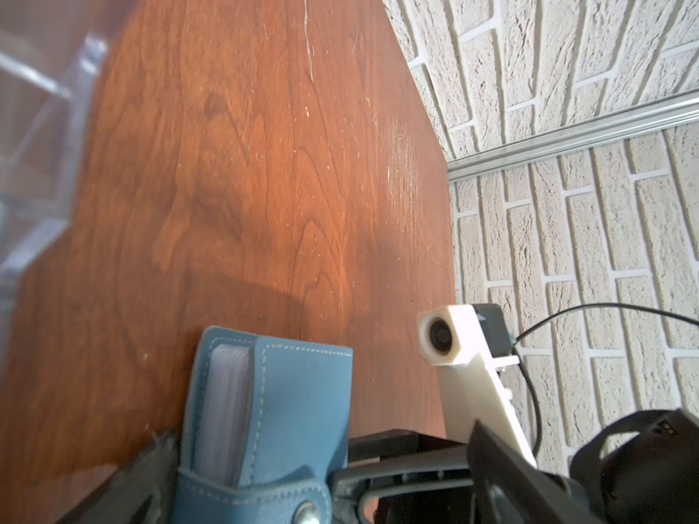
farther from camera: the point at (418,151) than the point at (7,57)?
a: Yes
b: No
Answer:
a
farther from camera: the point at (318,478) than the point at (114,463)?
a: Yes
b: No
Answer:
a
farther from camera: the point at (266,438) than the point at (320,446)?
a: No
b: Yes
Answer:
a
